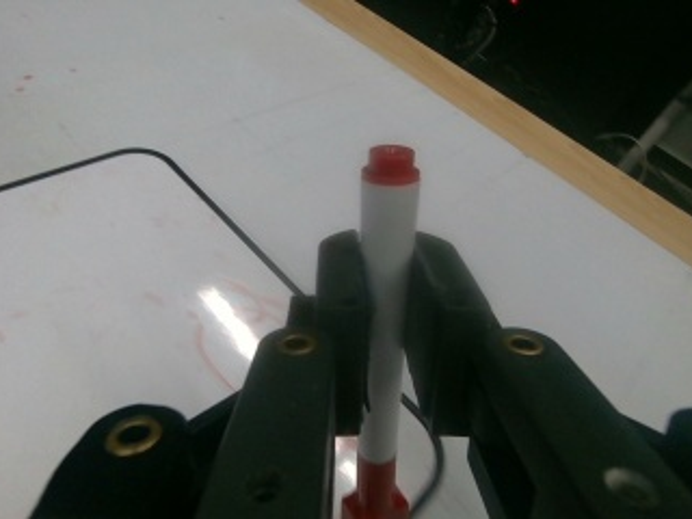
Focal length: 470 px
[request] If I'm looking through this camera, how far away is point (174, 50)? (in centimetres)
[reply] It's 30.7 centimetres away.
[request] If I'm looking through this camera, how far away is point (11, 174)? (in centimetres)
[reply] It's 21.0 centimetres away.
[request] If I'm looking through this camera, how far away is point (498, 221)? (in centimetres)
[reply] It's 26.8 centimetres away.
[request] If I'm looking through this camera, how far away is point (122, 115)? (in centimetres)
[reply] It's 25.3 centimetres away.
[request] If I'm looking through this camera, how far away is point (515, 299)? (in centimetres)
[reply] It's 23.1 centimetres away.
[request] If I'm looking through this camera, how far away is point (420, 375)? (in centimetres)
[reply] It's 8.5 centimetres away.
